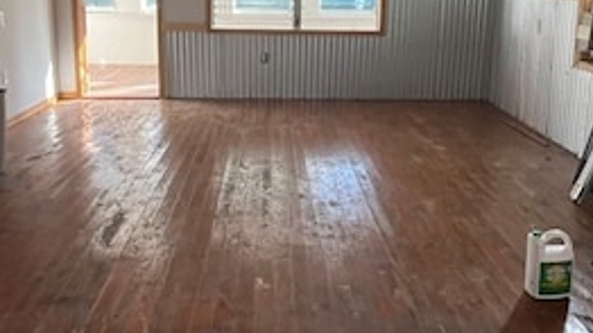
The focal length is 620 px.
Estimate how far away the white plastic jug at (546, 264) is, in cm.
269.9
